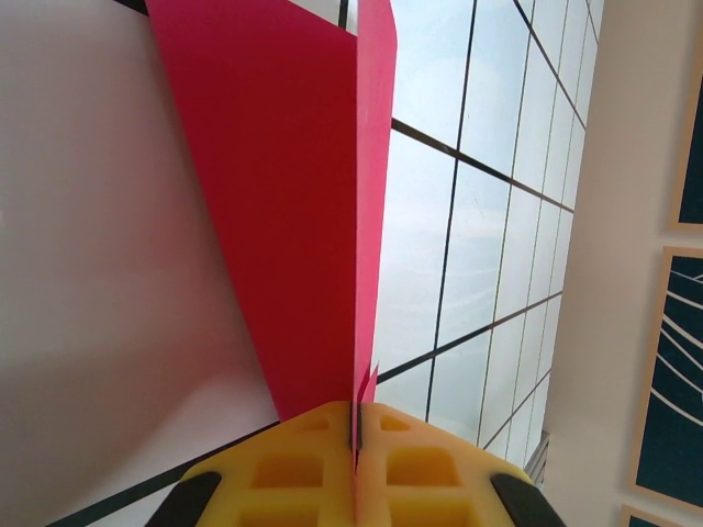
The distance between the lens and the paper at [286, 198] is 100mm.
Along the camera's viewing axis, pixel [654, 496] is 558mm out.
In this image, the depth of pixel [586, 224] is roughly 578mm.
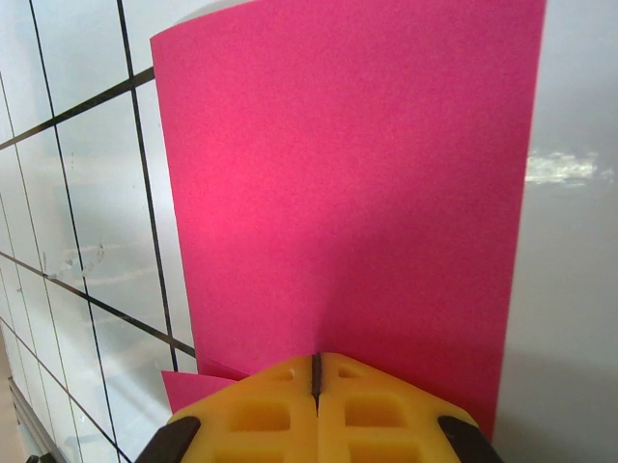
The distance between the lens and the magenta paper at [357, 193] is 79mm.
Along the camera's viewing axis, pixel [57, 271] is 258mm out.
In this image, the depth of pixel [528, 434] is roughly 65mm.
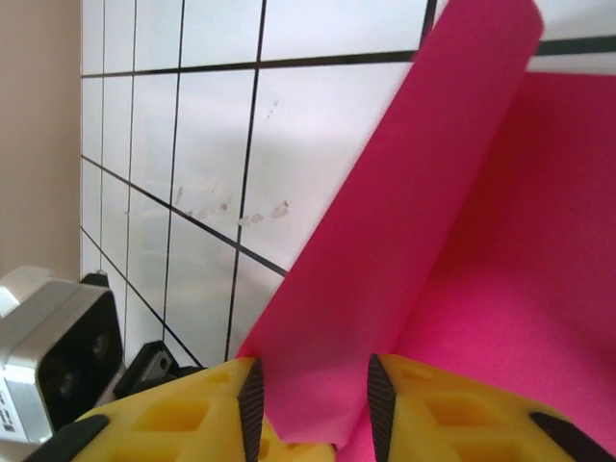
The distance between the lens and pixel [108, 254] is 437mm.
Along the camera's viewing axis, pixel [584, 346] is 98mm out.
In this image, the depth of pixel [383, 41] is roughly 140mm.
